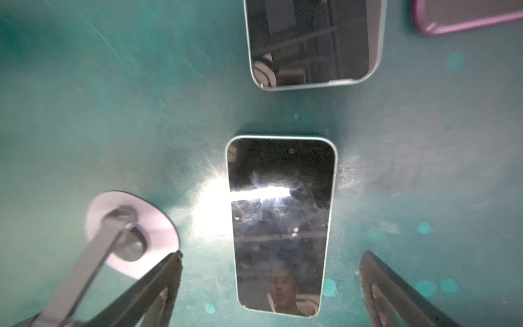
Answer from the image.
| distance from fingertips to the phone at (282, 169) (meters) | 0.051 |
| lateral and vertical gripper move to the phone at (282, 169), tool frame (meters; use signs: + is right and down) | (0.009, -0.027) |
